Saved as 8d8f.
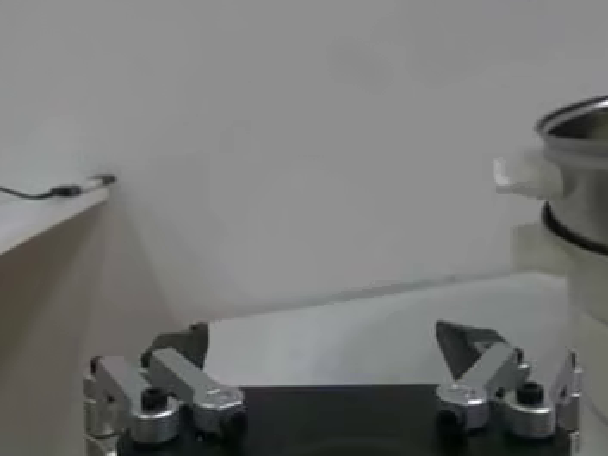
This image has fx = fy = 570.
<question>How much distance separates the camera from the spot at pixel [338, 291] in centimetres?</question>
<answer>roughly 76.9 centimeters</answer>
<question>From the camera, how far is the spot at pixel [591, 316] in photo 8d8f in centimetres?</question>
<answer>roughly 39.9 centimeters</answer>
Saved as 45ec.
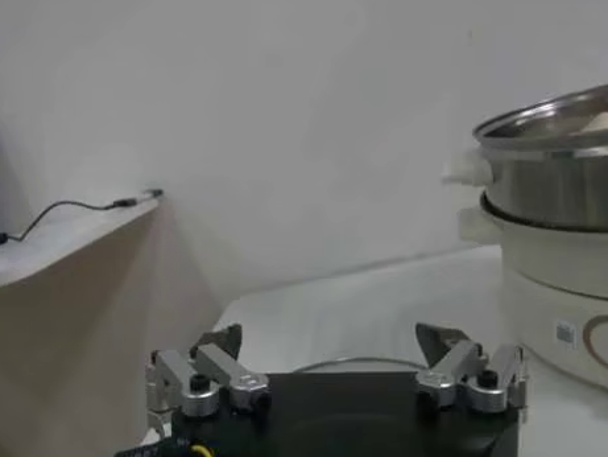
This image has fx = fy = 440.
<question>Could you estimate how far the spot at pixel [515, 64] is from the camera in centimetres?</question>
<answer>roughly 63.7 centimeters</answer>
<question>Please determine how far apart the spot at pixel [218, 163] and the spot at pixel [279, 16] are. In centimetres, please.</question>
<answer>roughly 25.1 centimeters</answer>
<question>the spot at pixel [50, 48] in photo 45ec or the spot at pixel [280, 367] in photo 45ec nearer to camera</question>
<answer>the spot at pixel [280, 367] in photo 45ec</answer>
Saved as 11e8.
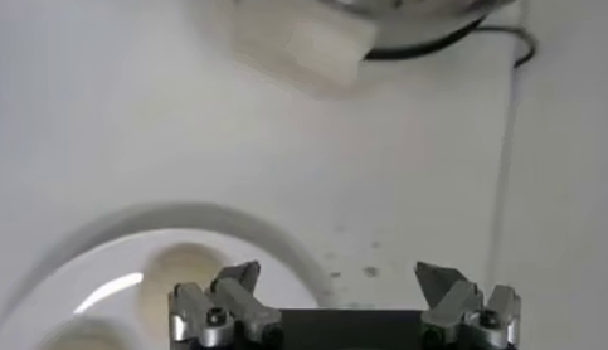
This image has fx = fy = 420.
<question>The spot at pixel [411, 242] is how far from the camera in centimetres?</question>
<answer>roughly 47.1 centimeters</answer>
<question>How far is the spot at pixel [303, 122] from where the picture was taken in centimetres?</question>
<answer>roughly 45.2 centimeters</answer>
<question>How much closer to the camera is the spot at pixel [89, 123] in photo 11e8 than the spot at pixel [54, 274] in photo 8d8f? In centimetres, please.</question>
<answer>40.5 centimeters</answer>
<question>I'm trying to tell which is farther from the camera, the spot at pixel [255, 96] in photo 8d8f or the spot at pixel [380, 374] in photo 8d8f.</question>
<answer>the spot at pixel [255, 96] in photo 8d8f</answer>
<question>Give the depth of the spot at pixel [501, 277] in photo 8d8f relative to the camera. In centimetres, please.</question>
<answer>roughly 72.5 centimeters</answer>
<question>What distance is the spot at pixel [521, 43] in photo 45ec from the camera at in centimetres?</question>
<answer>roughly 62.8 centimeters</answer>
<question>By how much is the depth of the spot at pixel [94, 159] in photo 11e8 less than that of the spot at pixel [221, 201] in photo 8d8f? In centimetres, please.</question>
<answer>34.8 centimeters</answer>
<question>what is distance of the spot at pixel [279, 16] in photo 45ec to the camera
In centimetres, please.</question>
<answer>roughly 66.7 centimeters</answer>
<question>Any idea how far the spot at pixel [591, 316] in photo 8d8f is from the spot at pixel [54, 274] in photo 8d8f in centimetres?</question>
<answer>roughly 69.5 centimeters</answer>
